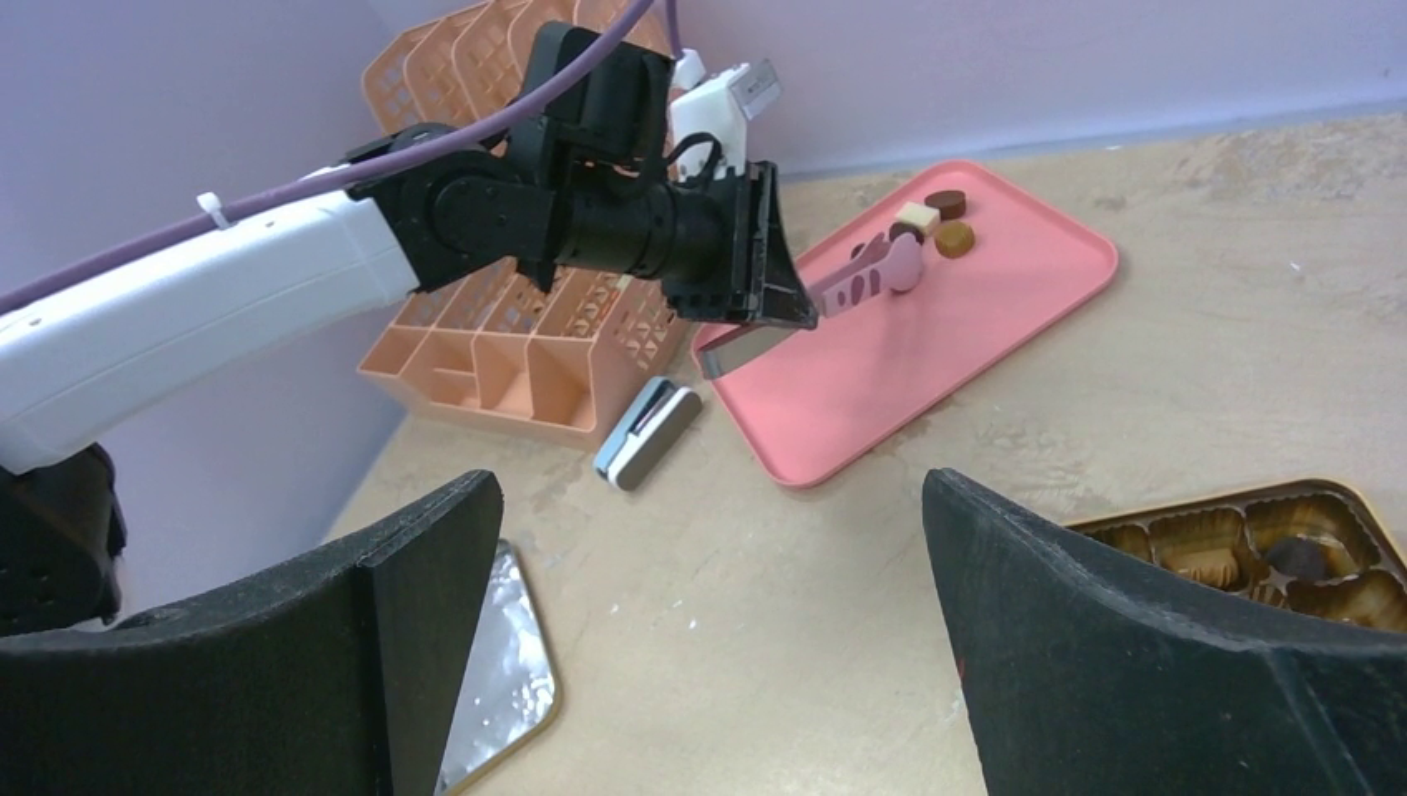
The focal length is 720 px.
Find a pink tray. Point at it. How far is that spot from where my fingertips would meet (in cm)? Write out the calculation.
Where the fingertips would meet: pixel (709, 484), depth ≈ 15.0 cm
Pink tray: pixel (837, 388), depth ≈ 57.3 cm
Ahead = object depth − fingertip depth = 57.3 − 15.0 = 42.3 cm
Right of the fingertips ≈ 9.6 cm
Down from the fingertips ≈ -3.3 cm
Distance = √(ahead² + right² + down²) = √(42.3² + 9.6² + (-3.3)²) = 43.5 cm
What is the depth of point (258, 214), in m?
0.312
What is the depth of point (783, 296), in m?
0.481
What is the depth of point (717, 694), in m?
0.473
